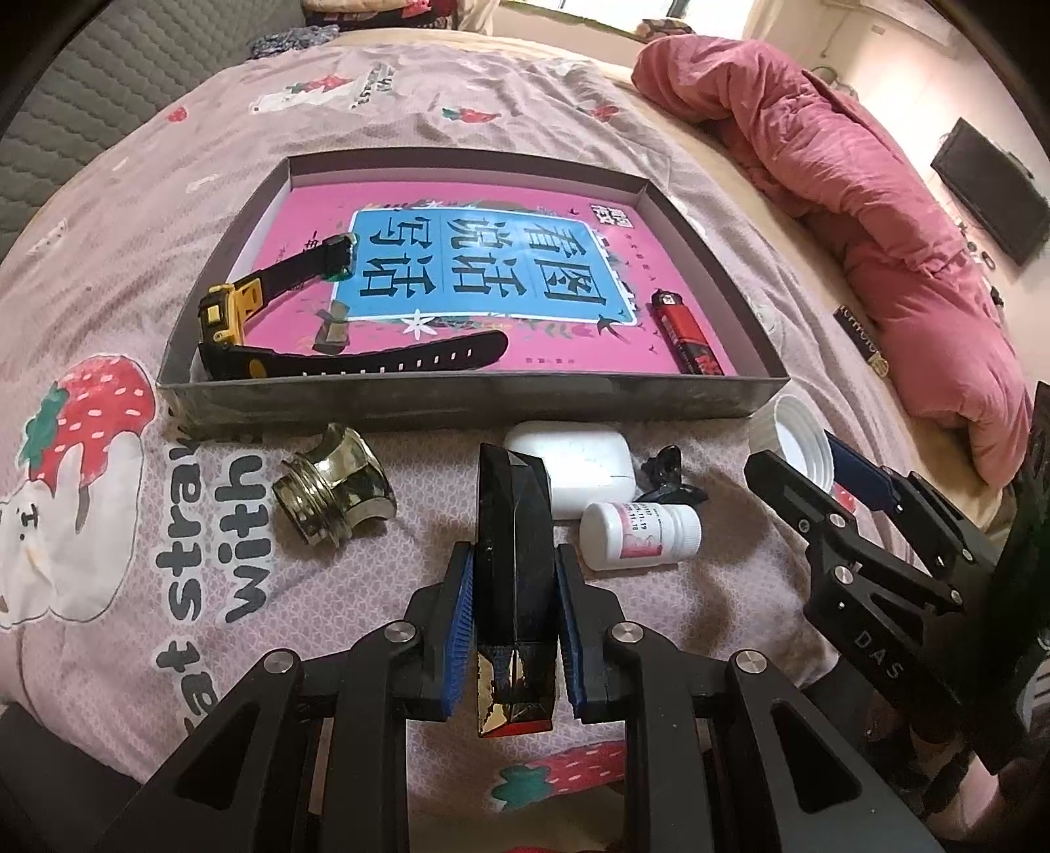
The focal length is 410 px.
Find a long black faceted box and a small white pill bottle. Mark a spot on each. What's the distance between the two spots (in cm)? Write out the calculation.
Long black faceted box: pixel (514, 545), depth ≈ 10.4 cm
Small white pill bottle: pixel (640, 529), depth ≈ 14.2 cm
Difference in the image plane ≈ 4.6 cm
Depth difference = 14.2 − 10.4 = 3.8 cm
Distance = √(difference in the image plane² + depth difference²) = √(4.6² + 3.8²) = 6.0 cm
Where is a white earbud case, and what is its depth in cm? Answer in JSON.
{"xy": [578, 460], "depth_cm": 16.3}
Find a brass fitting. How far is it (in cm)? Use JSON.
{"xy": [335, 486], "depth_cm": 11.9}
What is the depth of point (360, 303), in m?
0.179
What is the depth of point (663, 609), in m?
0.149
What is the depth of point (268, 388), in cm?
12.0
